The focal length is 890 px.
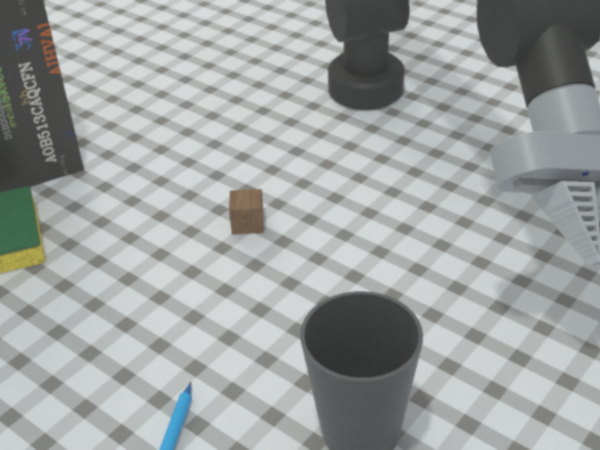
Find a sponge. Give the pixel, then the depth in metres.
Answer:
[5,232], 0.829 metres

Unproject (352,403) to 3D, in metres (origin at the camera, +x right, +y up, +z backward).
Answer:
(0.035, -0.119, -0.592)

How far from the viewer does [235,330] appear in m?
0.758

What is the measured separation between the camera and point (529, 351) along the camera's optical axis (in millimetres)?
727

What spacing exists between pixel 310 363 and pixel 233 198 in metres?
0.291

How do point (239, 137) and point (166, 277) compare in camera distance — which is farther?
point (239, 137)

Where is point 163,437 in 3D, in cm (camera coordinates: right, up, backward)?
(-10.2, -15.9, -66.6)

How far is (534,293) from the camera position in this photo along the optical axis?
778 mm

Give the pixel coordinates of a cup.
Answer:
(361, 351)

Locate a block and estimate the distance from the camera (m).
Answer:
(246, 212), 0.838 m

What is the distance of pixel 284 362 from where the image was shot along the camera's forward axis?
729 millimetres

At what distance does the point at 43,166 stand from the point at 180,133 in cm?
15.8

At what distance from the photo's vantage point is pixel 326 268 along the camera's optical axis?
2.670 feet

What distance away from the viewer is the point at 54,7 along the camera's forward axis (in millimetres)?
1256

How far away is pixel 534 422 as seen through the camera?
2.205 feet

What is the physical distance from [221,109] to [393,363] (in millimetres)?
472

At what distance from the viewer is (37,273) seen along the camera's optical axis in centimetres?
82.4

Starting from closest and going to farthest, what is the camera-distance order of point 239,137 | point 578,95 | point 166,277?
point 578,95
point 166,277
point 239,137

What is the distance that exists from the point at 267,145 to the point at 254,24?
287 mm
